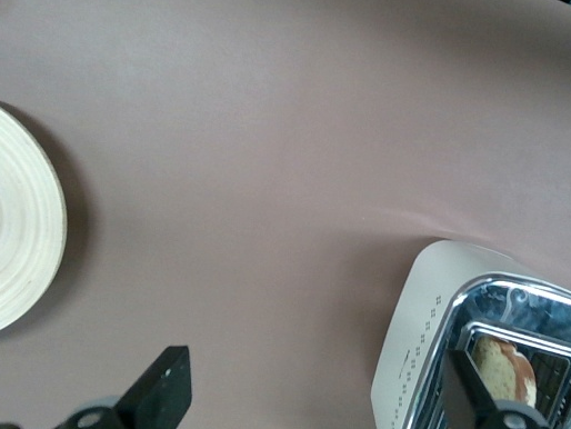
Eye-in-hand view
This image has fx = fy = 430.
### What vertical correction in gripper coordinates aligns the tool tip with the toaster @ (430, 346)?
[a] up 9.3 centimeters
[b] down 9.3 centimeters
b

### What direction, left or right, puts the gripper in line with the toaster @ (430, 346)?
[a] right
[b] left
a

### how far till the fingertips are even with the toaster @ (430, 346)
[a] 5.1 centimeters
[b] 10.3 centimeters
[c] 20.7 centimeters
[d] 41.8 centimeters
c

